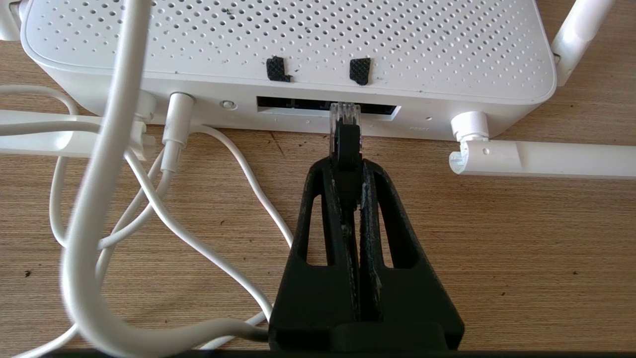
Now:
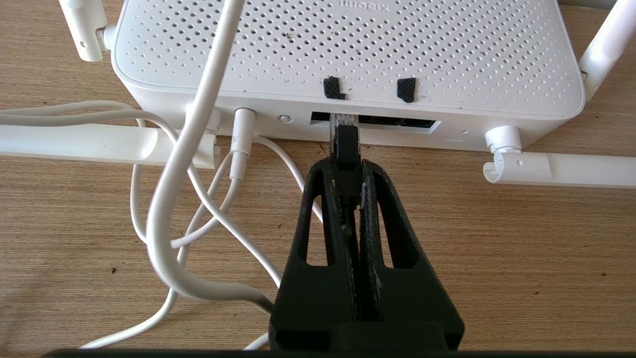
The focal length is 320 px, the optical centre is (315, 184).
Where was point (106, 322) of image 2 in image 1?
[14, 334]
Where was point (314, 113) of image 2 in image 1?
[259, 98]
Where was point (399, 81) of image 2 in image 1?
[352, 62]
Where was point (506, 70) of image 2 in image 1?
[471, 51]
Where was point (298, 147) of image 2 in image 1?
[246, 136]
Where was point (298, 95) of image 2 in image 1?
[238, 77]
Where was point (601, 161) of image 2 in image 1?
[572, 151]
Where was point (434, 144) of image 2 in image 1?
[396, 133]
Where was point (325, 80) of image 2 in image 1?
[268, 61]
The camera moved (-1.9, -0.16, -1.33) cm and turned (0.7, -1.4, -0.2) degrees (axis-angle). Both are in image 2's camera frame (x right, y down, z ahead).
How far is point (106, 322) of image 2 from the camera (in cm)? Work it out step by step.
In image 1: (14, 334)
Lens distortion: small
Without the rotation = (14, 334) rotated by (-0.7, 1.4, 0.2) degrees = (26, 334)
Shift in x = 26 − 106 = -80 px
Pixels from centre = 26 − 315 = -289 px
Depth = (focal length × move right − pixels from centre × move ahead) / shift = (320 × (-1.9) − (-289) × (-1.33)) / (-80) = (-608 − 384.37) / (-80) = -992.37 / (-80) = 12.4 cm
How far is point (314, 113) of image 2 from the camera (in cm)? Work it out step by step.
In image 1: (259, 98)
Lens distortion: small
Without the rotation = (259, 98) rotated by (-0.7, 1.4, 0.2) degrees = (267, 102)
Shift in x = 267 − 314 = -47 px
Pixels from centre = 267 − 315 = -48 px
Depth = (focal length × move right − pixels from centre × move ahead) / shift = (320 × (-1.9) − (-48) × (-1.33)) / (-47) = (-608 − 63.84) / (-47) = -671.84 / (-47) = 14.3 cm
